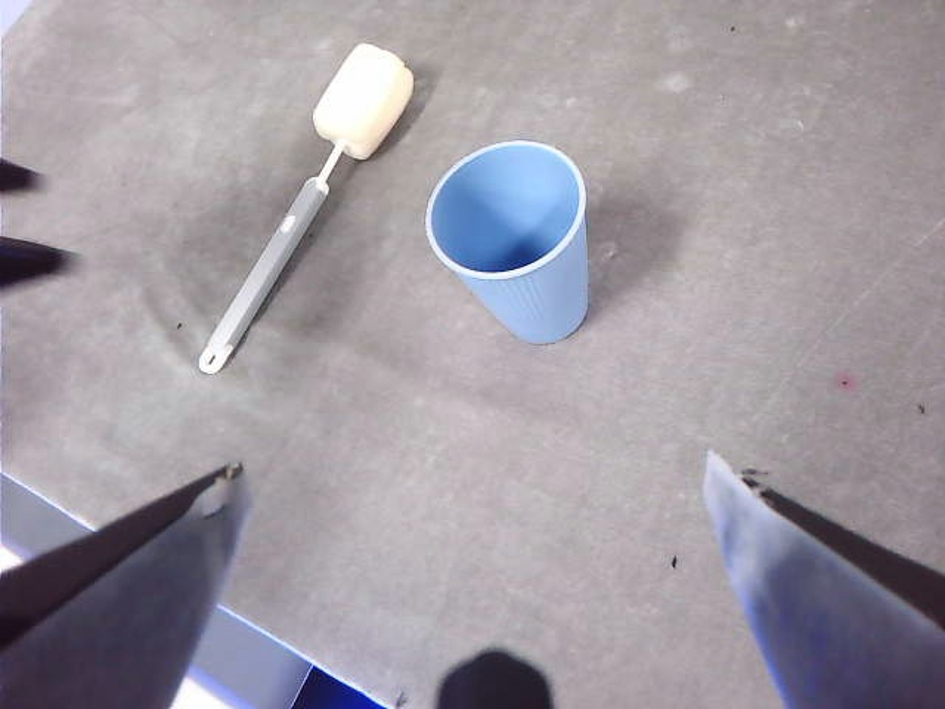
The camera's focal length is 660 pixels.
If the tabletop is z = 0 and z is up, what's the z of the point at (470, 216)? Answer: 3.2 in
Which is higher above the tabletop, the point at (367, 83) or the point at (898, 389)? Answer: The point at (367, 83)
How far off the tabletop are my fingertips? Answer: 9.9 in
